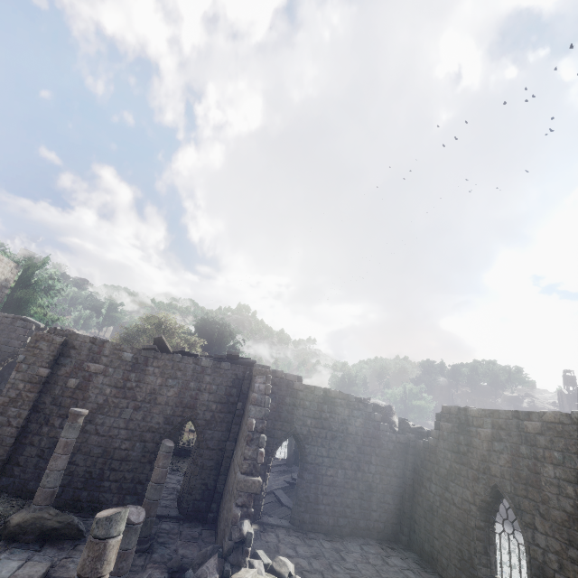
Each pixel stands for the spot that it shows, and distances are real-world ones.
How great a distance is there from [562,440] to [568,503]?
1.75 m

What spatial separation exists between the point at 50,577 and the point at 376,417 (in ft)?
46.3

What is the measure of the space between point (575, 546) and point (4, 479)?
67.0ft

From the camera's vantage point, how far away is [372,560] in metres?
12.4

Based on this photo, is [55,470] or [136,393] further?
[136,393]

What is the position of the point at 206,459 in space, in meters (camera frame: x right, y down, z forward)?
(-3.92, 8.09, 13.73)

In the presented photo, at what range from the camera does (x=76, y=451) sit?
41.8 feet

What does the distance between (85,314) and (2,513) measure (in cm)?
7943

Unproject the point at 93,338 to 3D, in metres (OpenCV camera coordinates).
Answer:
(-9.63, 2.42, 14.23)

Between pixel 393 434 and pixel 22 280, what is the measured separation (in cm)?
3282

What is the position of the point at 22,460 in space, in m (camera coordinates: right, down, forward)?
(-11.32, 7.26, 12.26)

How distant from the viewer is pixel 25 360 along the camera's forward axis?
12992 mm

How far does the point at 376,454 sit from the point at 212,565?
1036 cm

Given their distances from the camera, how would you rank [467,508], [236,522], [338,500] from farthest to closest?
[338,500]
[467,508]
[236,522]

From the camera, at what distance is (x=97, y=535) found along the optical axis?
4637 millimetres

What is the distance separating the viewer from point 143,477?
13.0 m

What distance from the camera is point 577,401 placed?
6631cm

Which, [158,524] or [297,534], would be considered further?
[297,534]

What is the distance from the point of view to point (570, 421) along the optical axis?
9.20 meters

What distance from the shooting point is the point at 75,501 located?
12.2m

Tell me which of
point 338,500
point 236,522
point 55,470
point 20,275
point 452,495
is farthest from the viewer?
point 20,275

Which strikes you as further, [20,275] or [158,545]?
[20,275]

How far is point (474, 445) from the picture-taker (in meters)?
12.2
